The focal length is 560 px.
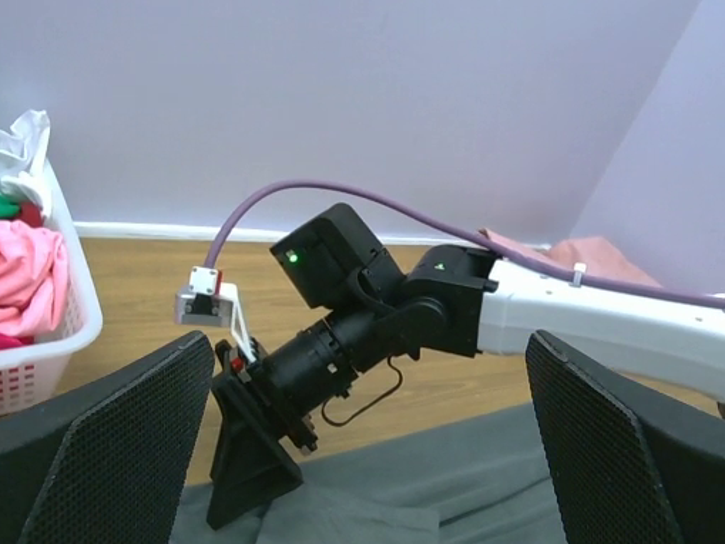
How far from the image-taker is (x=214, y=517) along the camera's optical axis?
41.8 cm

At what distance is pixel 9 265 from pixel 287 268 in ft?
0.766

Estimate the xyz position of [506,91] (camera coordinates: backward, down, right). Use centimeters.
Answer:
(-85.5, -28.0, 22.4)

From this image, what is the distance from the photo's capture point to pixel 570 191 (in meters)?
1.057

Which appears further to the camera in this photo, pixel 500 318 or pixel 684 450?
pixel 500 318

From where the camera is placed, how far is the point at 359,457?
0.550 meters

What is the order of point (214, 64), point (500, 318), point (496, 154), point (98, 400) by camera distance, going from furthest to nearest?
point (496, 154) → point (214, 64) → point (500, 318) → point (98, 400)

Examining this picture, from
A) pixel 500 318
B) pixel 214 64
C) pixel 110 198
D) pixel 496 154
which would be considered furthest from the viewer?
pixel 496 154

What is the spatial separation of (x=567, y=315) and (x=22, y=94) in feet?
2.020

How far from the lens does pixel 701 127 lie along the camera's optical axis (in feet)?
2.898

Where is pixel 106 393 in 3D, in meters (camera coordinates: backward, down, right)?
(-0.103, 0.022, -0.046)

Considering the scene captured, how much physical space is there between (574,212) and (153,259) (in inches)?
31.48

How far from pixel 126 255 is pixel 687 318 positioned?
0.622m

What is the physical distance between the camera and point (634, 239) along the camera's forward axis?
0.999 m

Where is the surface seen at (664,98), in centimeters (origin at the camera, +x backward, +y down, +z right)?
(-94.0, -30.1, 52.5)

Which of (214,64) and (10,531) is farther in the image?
(214,64)

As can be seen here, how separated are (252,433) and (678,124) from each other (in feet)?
2.903

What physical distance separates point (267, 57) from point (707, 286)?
76.2 cm

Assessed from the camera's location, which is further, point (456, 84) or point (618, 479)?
point (456, 84)

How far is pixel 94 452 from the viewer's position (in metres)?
0.094

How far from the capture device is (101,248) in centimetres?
70.4

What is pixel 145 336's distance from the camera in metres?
0.604

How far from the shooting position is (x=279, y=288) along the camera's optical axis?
73.9 centimetres
